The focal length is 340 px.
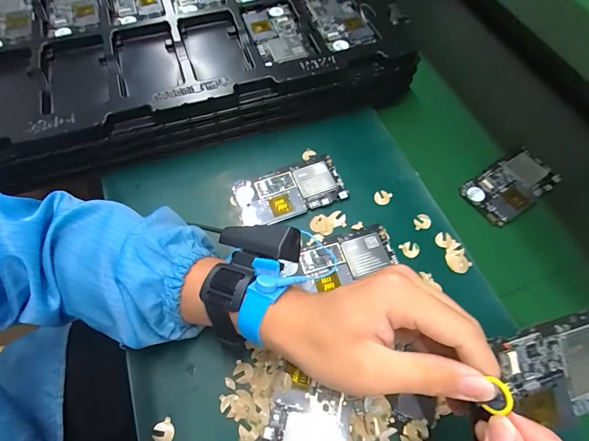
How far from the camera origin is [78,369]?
1.516 ft

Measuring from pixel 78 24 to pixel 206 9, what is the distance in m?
0.17

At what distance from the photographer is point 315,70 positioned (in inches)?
15.90

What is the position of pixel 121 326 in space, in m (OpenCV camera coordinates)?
(-0.145, 0.089, 0.285)

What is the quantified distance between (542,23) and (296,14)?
1.23 meters

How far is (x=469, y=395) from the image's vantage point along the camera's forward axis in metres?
0.19

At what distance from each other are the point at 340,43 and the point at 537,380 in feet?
1.35

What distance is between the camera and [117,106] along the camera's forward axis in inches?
14.57

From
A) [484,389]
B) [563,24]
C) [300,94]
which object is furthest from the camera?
[563,24]

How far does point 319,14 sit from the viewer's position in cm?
46.8

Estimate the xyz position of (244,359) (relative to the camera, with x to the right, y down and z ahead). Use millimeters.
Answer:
(-46, 127, 312)

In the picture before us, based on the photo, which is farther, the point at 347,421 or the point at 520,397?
the point at 347,421

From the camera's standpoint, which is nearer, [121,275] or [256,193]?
[121,275]

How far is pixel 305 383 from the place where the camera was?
0.30 meters

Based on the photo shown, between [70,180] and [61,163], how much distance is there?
0.080 ft

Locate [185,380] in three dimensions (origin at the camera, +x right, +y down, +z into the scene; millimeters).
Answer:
(-99, 145, 306)

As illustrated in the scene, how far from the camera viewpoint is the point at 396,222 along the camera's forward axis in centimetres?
38.2

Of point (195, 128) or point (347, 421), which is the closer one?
point (347, 421)

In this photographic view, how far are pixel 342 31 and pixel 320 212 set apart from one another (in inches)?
10.05

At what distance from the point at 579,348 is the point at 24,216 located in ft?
1.39

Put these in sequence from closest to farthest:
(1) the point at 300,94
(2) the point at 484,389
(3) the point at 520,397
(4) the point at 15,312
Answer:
(2) the point at 484,389 → (3) the point at 520,397 → (4) the point at 15,312 → (1) the point at 300,94

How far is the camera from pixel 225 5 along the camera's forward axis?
481 millimetres

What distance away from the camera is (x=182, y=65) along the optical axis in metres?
0.42
